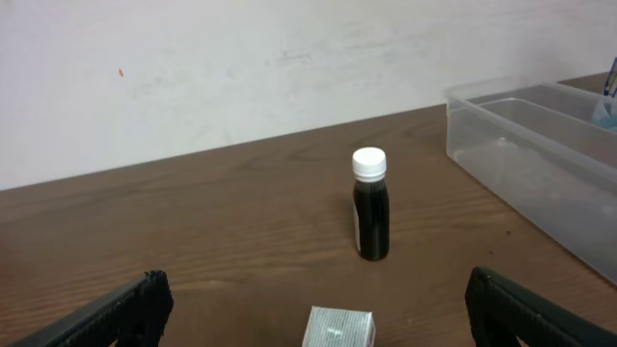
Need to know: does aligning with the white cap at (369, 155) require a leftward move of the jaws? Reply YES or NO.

NO

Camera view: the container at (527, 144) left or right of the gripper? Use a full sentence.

In the photo, the container at (527, 144) is found to the right of the gripper.

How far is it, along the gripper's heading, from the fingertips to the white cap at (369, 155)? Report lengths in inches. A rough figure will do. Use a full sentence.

Ignoring sideways offset, the white cap at (369, 155) is ahead of the fingertips along the gripper's pointing direction by 7 inches.

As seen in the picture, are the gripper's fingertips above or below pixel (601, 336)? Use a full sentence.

The gripper's fingertips appear above pixel (601, 336) in the picture.

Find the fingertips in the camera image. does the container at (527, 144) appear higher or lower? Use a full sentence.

The container at (527, 144) is higher in the camera image.

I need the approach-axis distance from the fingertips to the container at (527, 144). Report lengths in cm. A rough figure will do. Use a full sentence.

Measured along the approach axis, the fingertips are short of the container at (527, 144) by 22 centimetres.

